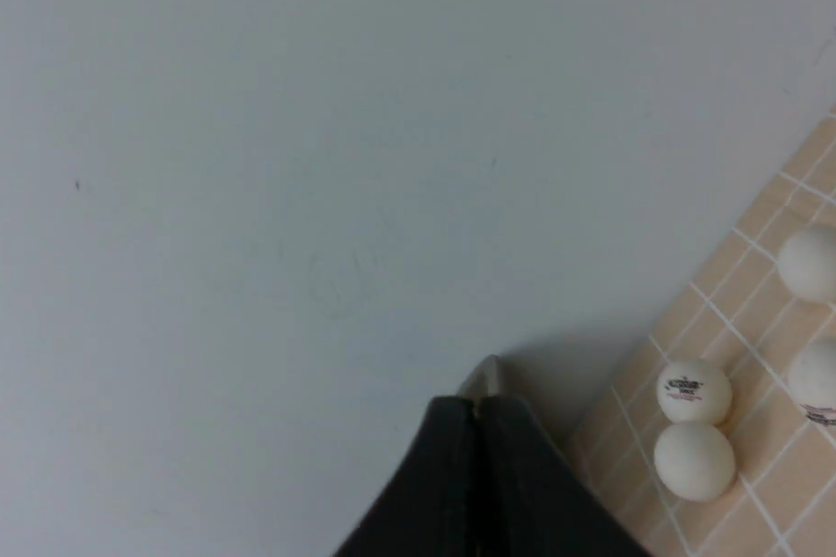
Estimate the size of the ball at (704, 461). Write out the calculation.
Actual size ≈ 3.9 cm
Opposite edges: (654, 461), (734, 461)
Size in pixels = 734 - 654 = 80 px
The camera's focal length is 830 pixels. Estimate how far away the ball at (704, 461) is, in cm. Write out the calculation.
Distance = focal length * actual size / size in pixels = 830 * 3.9 / 80 = 40.5 cm
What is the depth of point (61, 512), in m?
0.658
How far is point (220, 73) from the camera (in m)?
0.552
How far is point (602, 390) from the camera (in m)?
0.624
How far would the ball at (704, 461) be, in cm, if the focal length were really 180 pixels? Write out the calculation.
Distance = focal length * actual size / size in pixels = 180 * 3.9 / 80 = 8.8 cm
